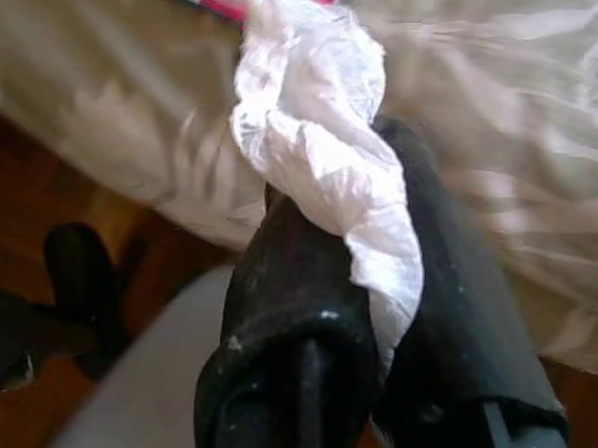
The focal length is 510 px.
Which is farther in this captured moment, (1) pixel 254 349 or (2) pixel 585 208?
(2) pixel 585 208

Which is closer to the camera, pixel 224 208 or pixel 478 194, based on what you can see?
pixel 478 194

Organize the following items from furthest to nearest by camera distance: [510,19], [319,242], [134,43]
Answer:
[134,43]
[510,19]
[319,242]

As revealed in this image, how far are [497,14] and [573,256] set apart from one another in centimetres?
12.8

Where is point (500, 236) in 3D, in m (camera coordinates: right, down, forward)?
(0.102, 0.006, 0.253)

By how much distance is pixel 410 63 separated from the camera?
8.35 inches

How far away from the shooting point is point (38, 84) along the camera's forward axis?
28.3 cm

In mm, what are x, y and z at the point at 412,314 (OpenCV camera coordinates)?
(14, 11, 64)

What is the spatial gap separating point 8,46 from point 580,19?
0.934 feet

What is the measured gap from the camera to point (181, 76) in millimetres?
249

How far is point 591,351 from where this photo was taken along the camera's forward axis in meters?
0.293

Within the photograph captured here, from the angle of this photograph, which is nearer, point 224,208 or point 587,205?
point 587,205

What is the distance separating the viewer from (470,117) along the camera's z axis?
0.220 m

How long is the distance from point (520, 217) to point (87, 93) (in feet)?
0.763

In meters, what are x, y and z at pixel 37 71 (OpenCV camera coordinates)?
(-0.138, -0.081, 0.278)

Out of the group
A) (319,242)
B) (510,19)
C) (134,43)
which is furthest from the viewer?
(134,43)

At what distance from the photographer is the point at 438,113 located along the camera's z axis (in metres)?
0.222

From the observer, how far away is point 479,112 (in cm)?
21.9

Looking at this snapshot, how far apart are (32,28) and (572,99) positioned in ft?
0.862

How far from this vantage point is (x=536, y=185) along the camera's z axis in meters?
0.233

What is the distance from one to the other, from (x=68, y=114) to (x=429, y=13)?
0.658 feet

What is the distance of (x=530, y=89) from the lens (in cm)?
21.7

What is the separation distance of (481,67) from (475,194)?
2.39 inches
